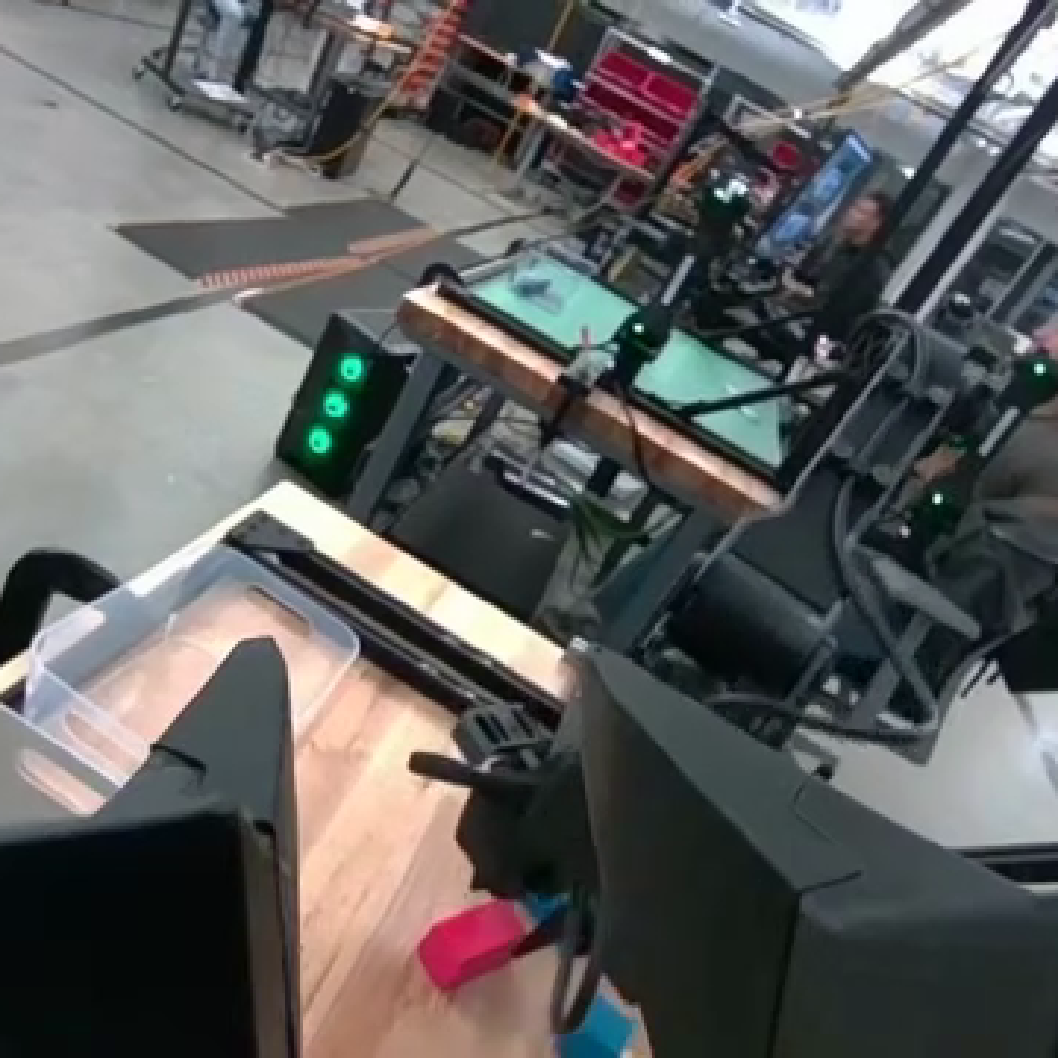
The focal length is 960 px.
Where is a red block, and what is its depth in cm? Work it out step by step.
Location: (468, 941)
Opposite edges: (423, 966), (522, 920)
Size in the image = sqrt((522 - 423)**2 + (966 - 920)**2) = 109 px
Physical size ~ 6.5 cm
Depth = focal length * physical size / size in the image = 960 * 6.5 / 109 = 57.2 cm
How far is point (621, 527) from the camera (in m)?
2.688
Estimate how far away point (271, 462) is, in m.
2.837
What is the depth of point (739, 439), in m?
1.798
